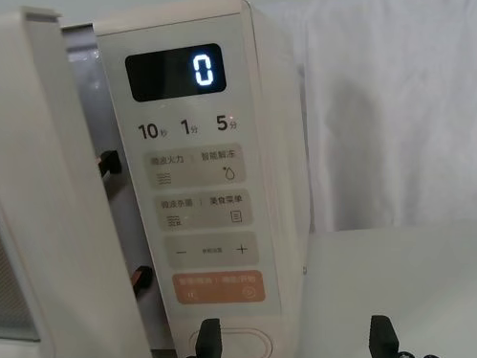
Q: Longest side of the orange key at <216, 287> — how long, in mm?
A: I make the orange key at <216, 287> about 57 millimeters.
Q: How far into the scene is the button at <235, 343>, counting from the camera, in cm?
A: That's 25.2 centimeters.
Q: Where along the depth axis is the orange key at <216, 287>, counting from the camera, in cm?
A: Roughly 23.8 centimeters.
